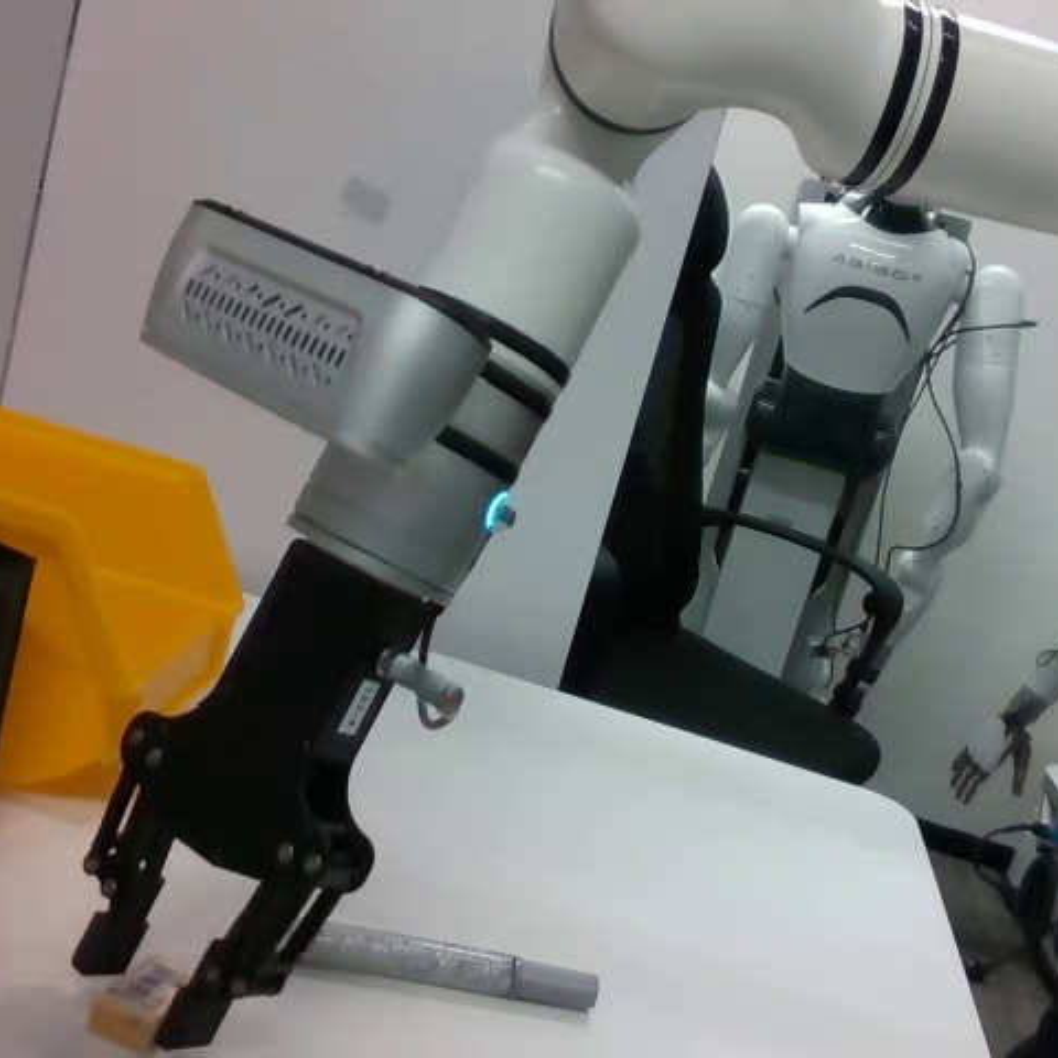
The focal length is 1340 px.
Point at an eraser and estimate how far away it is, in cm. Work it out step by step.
Position in the image: (137, 1003)
Edge pixels: (105, 988), (165, 1014)
Size in the image = √((165 − 105)² + (1014 − 988)²) = 65 px
Physical size ≈ 2.0 cm
Depth = focal length × physical size ÷ size in the image = 1340 × 2.0 ÷ 65 = 41.2 cm
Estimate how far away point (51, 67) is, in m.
0.844
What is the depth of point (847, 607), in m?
2.669
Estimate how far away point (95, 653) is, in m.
0.512
